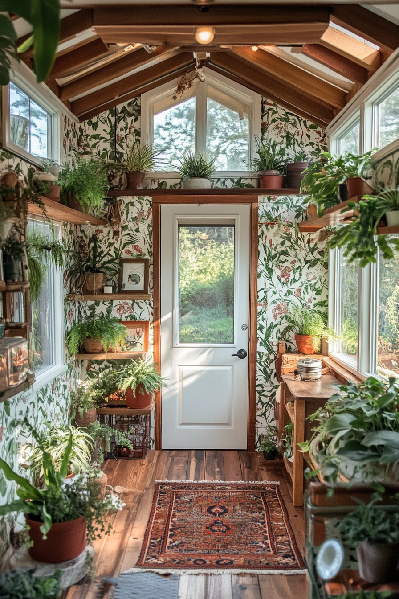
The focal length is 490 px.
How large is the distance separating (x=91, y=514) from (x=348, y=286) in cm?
241

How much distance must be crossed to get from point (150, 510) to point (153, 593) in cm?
86

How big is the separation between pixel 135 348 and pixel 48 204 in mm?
1776

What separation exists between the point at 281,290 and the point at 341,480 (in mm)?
2257

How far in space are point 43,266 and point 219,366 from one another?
1938 millimetres

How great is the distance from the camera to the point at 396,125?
2693mm

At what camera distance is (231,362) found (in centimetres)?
438

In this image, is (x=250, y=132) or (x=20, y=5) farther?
(x=250, y=132)

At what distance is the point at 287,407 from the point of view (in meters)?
3.69

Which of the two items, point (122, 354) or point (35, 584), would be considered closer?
point (35, 584)

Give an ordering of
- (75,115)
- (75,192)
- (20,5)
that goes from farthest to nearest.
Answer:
(75,115), (75,192), (20,5)

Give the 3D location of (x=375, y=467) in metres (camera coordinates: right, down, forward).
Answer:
(0.71, 0.68, 1.98)

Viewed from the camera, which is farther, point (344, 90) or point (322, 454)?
point (344, 90)

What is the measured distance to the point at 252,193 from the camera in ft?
14.1

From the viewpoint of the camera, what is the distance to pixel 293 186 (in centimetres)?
425

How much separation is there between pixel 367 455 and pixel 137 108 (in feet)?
11.7

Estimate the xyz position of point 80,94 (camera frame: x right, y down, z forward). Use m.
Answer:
(-0.95, -1.64, 3.90)

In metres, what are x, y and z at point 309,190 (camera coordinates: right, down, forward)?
(0.72, -0.71, 3.19)

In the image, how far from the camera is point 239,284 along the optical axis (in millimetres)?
4340

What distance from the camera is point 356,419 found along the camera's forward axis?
2195mm

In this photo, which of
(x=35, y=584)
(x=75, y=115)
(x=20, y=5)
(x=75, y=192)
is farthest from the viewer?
(x=75, y=115)

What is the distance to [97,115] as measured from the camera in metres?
4.35

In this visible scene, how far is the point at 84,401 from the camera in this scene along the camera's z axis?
4051mm
